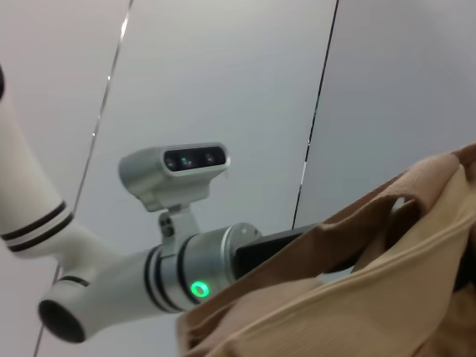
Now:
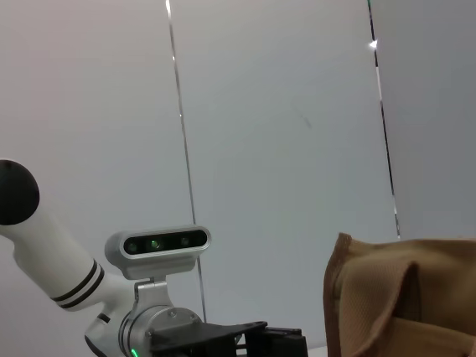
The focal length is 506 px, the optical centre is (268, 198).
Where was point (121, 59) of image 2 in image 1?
[58, 32]
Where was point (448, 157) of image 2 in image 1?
hidden
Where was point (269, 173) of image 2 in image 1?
hidden
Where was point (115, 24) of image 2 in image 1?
out of view
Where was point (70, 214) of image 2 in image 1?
out of view
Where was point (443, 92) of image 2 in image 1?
[363, 191]
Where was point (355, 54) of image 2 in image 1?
[294, 127]
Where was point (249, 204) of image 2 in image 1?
[136, 231]
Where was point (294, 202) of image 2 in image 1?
hidden
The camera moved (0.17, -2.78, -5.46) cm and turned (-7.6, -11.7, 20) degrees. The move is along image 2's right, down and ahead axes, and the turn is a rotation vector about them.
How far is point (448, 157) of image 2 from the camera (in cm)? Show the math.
Same point in image 1: hidden, so can't triangulate
Estimated depth: about 86.6 cm
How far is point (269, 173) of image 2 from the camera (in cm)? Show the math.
Same point in image 1: hidden, so can't triangulate
Estimated depth: about 94.5 cm
